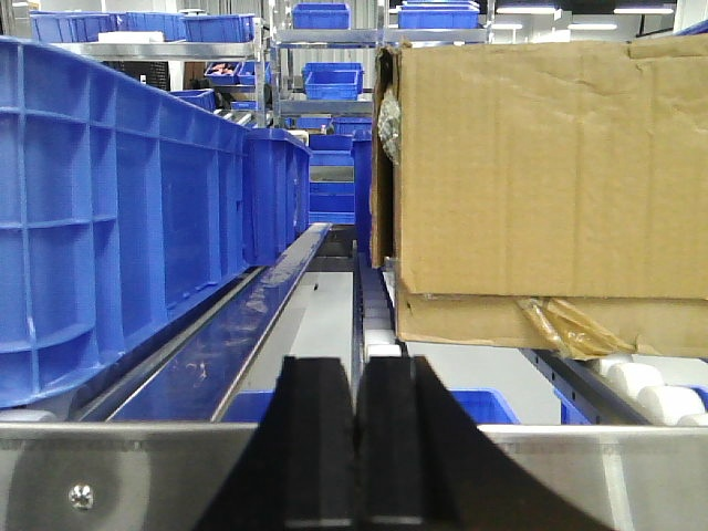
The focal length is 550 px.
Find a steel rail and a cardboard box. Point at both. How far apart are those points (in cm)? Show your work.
Steel rail: at (111, 477), depth ≈ 22.5 cm
Cardboard box: at (541, 166), depth ≈ 33.5 cm
Gap across the image ≈ 25.5 cm
Depth gap = 33.5 - 22.5 = 11.0 cm
Distance = √(gap across the image² + depth gap²) = √(25.5² + 11.0²) = 27.8 cm
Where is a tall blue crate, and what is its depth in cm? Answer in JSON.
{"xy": [111, 211], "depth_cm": 29.8}
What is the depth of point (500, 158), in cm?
33.8
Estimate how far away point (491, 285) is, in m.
0.344
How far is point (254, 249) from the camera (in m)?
0.644
